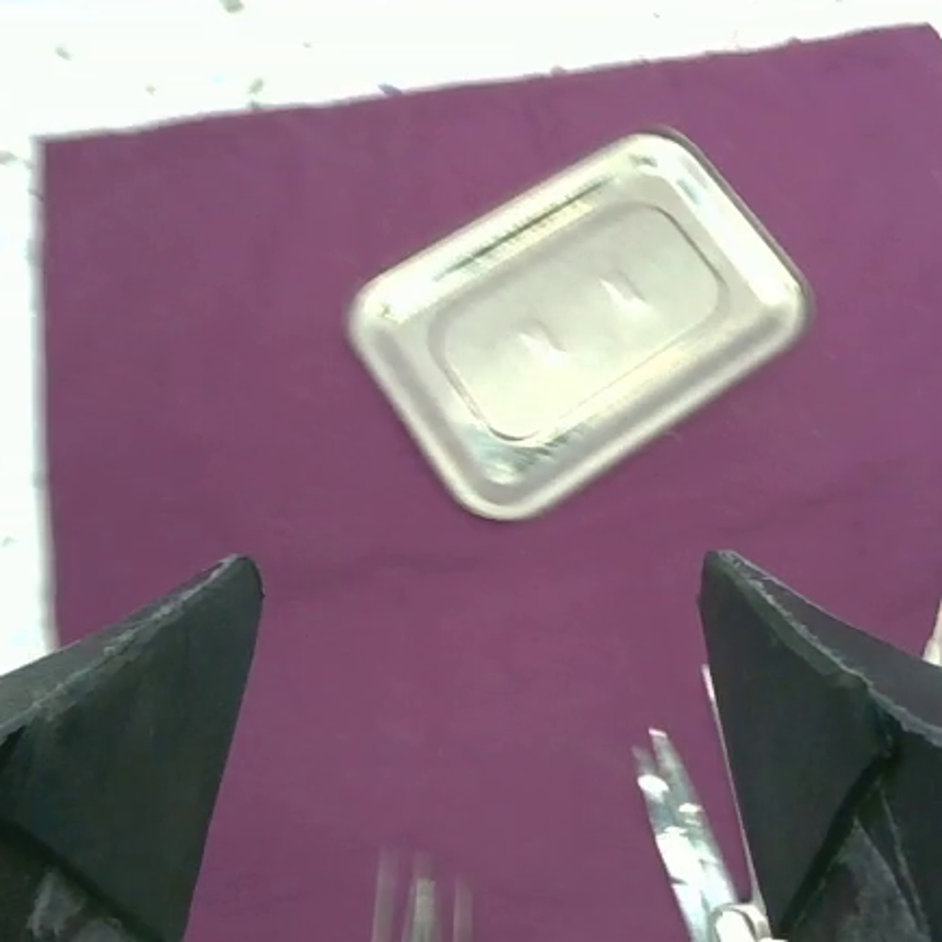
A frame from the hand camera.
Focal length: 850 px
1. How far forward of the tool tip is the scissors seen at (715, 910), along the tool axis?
0.016m
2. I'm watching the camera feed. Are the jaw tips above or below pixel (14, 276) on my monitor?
Below
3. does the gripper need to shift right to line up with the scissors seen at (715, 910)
Yes
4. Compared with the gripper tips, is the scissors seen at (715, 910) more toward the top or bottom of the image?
Bottom
